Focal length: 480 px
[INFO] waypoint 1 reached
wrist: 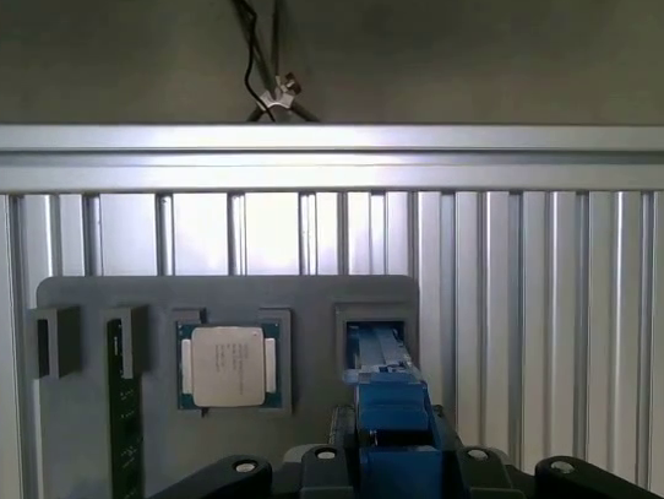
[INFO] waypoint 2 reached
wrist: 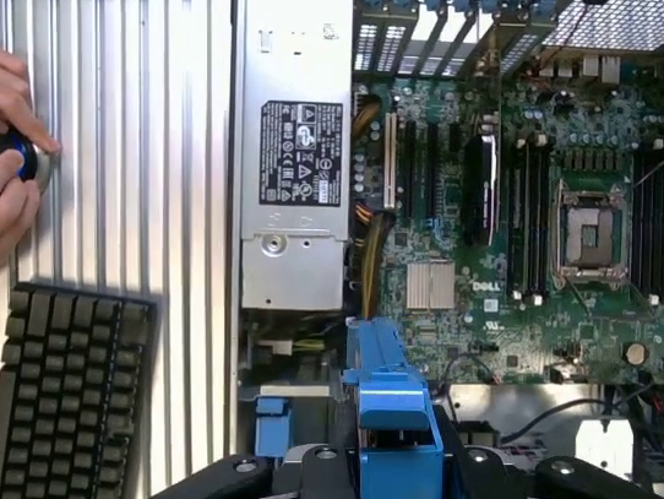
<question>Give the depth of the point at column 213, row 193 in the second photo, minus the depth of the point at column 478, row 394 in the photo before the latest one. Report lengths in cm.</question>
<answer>20 centimetres</answer>
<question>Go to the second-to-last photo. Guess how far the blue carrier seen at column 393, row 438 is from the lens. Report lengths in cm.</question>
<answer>12 centimetres</answer>
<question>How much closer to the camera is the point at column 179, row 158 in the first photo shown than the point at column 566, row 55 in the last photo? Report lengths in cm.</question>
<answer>16 centimetres</answer>
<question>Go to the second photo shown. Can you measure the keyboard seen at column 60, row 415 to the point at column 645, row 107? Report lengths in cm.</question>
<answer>62 centimetres</answer>
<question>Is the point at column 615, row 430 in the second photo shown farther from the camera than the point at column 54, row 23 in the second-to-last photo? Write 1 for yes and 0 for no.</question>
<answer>0</answer>
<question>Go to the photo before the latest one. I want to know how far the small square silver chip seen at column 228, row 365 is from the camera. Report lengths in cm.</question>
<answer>25 centimetres</answer>
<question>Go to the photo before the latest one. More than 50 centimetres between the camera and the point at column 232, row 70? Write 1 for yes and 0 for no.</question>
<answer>1</answer>
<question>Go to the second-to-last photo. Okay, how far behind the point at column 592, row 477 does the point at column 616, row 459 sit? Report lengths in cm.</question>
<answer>18 centimetres</answer>
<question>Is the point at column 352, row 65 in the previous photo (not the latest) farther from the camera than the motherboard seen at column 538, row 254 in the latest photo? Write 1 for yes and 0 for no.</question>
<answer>1</answer>
